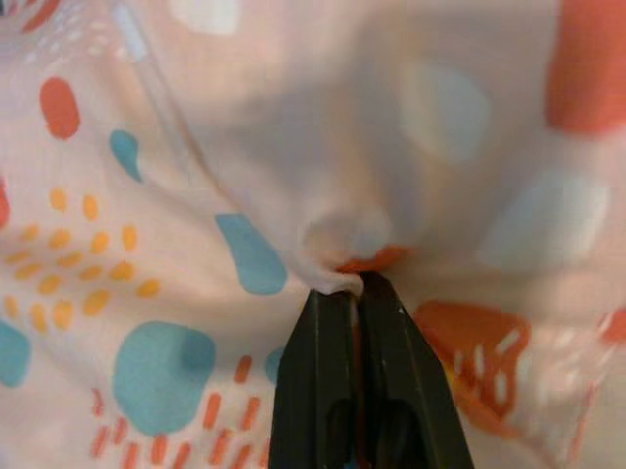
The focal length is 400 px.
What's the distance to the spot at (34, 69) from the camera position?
4.7 inches

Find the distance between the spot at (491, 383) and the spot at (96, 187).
4.5 inches

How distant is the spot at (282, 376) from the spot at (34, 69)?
4.6 inches

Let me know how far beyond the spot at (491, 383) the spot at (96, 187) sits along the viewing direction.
1.3 inches

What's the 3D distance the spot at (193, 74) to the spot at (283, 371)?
2.5 inches

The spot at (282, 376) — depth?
2.7 inches

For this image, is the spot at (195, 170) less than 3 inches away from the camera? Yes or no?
no

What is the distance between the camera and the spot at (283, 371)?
2.8 inches

